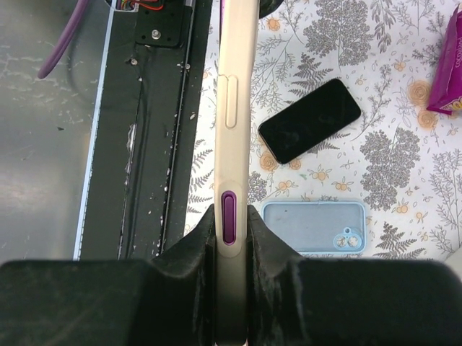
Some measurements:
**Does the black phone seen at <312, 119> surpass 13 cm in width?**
No

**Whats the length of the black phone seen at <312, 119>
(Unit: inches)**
Looks like 5.8 in.

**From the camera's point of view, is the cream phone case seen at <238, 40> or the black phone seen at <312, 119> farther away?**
The black phone is farther.

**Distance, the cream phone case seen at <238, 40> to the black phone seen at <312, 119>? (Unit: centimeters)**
Roughly 34.6 cm in a straight line.

